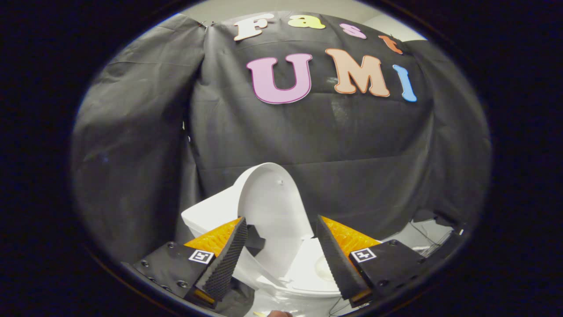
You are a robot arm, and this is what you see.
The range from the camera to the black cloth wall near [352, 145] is 62.4 cm.
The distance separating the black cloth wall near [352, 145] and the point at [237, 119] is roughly 55.3 cm.
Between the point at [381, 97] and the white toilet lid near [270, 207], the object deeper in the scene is the point at [381, 97].
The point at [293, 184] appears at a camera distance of 49.3 cm.
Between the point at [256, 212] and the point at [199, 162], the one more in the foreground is the point at [256, 212].
